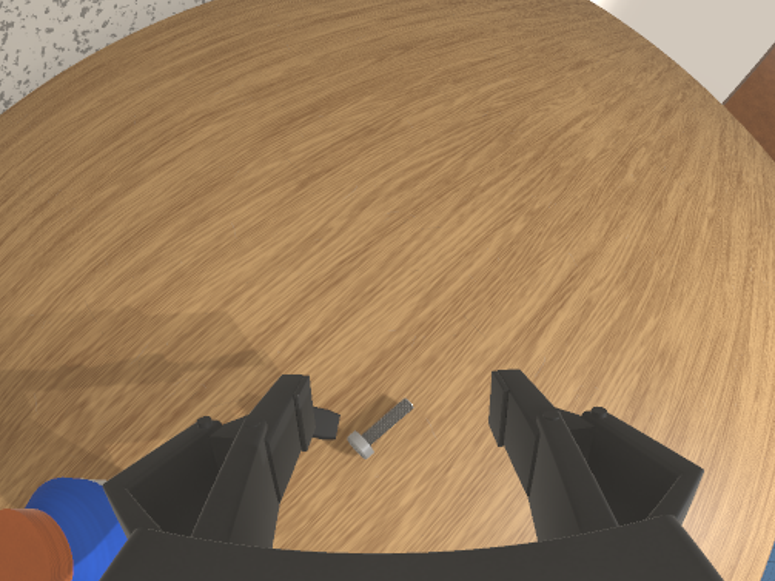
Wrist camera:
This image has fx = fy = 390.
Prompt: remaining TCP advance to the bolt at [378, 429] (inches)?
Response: 1.9 in

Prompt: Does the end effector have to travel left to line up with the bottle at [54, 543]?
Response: Yes

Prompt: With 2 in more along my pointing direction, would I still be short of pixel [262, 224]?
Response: Yes

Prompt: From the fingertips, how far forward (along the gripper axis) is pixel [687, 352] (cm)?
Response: 13.0 cm

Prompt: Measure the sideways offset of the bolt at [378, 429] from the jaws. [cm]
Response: 1.1 cm to the left

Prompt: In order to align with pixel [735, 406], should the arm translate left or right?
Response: Right

